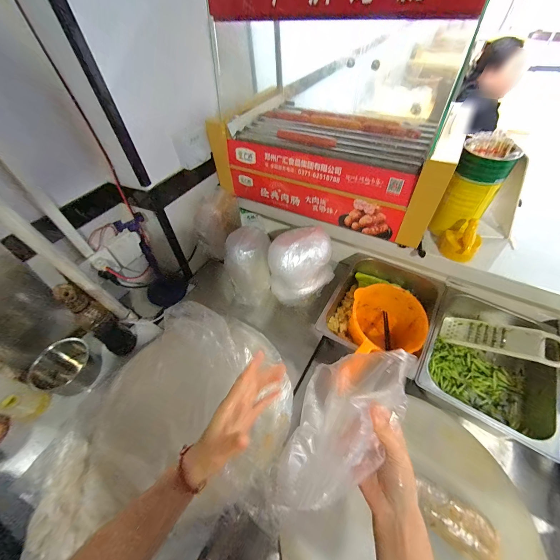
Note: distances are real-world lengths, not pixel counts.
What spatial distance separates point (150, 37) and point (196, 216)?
1.304 ft

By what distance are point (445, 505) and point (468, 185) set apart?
2.006 ft

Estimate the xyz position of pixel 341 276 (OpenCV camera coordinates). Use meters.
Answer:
(0.187, -0.010, 0.784)

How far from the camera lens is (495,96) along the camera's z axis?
134.5cm

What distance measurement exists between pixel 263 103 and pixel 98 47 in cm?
43.5

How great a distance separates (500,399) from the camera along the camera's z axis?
62.1 centimetres

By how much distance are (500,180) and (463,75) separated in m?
1.37

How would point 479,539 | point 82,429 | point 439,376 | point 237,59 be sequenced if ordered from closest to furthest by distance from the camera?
1. point 479,539
2. point 82,429
3. point 439,376
4. point 237,59

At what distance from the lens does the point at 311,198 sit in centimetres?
65.5

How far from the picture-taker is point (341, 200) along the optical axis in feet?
2.02

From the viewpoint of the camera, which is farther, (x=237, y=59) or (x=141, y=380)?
(x=237, y=59)

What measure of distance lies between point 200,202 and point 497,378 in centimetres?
90.7

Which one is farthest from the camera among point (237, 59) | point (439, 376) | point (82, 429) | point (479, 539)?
point (237, 59)

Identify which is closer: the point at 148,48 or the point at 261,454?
the point at 261,454

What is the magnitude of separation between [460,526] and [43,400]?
0.90 metres

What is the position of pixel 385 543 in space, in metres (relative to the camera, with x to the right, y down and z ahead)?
(0.116, 0.289, 0.282)

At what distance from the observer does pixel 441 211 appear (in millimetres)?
615

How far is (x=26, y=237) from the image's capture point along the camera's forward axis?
0.77m

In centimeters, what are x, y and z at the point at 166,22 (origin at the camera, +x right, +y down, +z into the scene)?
(-25.6, -58.4, 58.6)

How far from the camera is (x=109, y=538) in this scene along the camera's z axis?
0.31 m

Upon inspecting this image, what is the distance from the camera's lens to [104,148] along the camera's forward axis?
613mm

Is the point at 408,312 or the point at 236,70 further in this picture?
the point at 236,70

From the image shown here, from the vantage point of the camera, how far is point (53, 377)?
666mm
